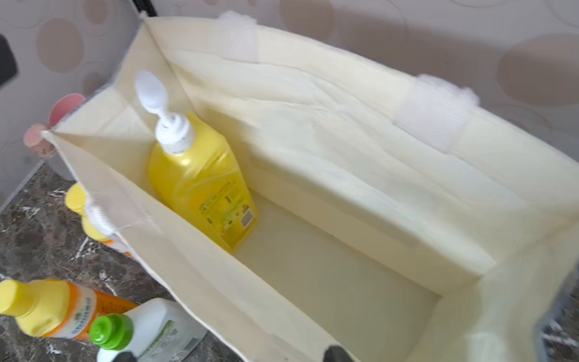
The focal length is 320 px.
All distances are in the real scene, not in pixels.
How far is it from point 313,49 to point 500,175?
14.2cm

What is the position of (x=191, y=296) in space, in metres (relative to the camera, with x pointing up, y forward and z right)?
(-0.067, 0.191, -0.061)

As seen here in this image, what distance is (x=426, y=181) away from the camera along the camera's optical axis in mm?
272

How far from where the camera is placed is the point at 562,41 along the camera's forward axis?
1.397 ft

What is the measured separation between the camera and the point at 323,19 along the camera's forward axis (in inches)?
21.66

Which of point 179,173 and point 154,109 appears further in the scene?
point 179,173

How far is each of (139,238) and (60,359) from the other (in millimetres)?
402

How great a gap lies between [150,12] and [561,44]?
0.760 m

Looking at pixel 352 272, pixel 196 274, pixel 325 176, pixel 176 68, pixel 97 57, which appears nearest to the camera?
pixel 196 274

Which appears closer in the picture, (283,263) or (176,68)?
(176,68)

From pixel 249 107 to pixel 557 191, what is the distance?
0.233 metres

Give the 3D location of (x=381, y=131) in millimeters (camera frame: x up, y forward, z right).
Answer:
(35, 258, 65)

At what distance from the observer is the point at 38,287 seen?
269mm

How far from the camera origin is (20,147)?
0.611 meters

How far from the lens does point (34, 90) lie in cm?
59.7

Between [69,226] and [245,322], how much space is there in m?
0.510

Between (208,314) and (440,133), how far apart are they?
17.9 cm

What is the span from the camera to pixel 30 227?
0.542 m

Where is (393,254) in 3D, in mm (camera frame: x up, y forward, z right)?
(-83, 424, 121)

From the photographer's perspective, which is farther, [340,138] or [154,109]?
[340,138]

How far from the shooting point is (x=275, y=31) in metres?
0.256

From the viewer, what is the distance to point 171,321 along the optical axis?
1.099 ft

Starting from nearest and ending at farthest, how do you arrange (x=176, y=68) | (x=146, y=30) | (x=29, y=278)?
(x=146, y=30) < (x=176, y=68) < (x=29, y=278)
